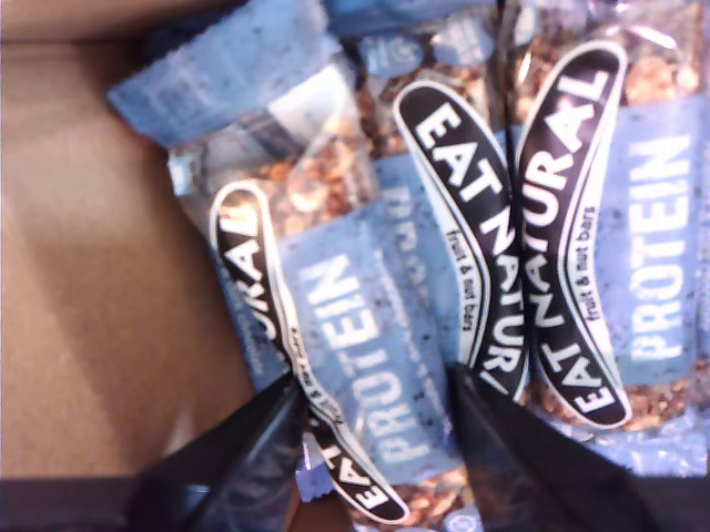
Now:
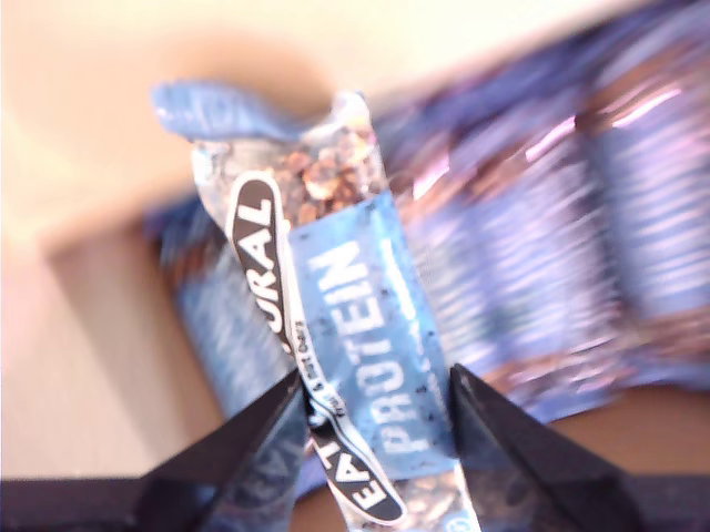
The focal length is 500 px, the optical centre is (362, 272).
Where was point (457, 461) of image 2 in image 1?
moved
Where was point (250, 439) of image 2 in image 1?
on the gripper
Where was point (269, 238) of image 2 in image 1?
moved
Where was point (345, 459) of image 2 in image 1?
moved
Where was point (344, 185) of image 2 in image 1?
moved
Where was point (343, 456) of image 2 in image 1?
moved
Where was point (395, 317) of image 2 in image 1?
moved
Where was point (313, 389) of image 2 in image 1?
moved
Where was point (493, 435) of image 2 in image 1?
on the gripper
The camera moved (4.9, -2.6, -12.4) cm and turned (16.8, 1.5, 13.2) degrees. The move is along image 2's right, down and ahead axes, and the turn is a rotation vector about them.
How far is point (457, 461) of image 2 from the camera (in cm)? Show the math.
In image 1: it moved, so can't triangulate
Estimated depth ≈ 11.9 cm
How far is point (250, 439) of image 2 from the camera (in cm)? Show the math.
In image 1: it moves with the camera, so can't triangulate
Estimated depth ≈ 9.2 cm
